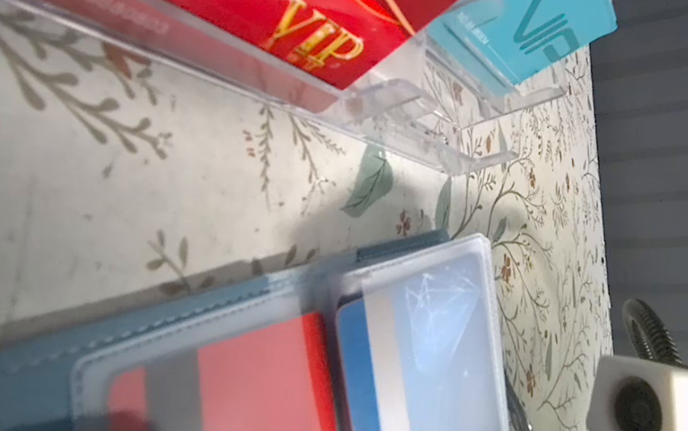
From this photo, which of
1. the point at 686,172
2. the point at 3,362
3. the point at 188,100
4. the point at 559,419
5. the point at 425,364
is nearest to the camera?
the point at 3,362

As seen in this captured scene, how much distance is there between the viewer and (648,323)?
9.32 inches

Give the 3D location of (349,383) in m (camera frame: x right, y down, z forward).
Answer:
(0.003, 0.039, 0.140)

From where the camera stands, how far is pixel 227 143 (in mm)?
132

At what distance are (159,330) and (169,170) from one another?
0.097 ft

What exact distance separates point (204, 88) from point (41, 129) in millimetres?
36

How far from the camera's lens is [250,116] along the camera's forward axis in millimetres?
138

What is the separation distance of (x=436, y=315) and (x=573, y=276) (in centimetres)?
36.2

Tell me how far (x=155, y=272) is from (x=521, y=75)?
16.8cm

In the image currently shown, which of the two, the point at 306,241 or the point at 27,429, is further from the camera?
the point at 306,241

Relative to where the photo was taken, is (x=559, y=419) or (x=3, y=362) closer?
(x=3, y=362)

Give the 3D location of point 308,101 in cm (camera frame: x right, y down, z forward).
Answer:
(-0.8, -2.8, 14.2)

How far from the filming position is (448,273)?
154 millimetres

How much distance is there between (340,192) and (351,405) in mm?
58

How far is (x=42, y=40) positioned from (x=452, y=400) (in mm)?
126

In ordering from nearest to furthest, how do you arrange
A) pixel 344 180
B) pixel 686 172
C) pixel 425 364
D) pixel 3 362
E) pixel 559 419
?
pixel 3 362 → pixel 425 364 → pixel 344 180 → pixel 559 419 → pixel 686 172

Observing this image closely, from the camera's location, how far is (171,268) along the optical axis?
0.388 ft

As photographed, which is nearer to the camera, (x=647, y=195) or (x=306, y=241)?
(x=306, y=241)

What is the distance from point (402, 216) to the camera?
0.659ft

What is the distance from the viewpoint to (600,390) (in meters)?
0.184

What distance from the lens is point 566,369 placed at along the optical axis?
41.4 cm

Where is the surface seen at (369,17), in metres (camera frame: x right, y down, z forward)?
(0.007, -0.045, 0.128)

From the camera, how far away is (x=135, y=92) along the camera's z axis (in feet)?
0.371
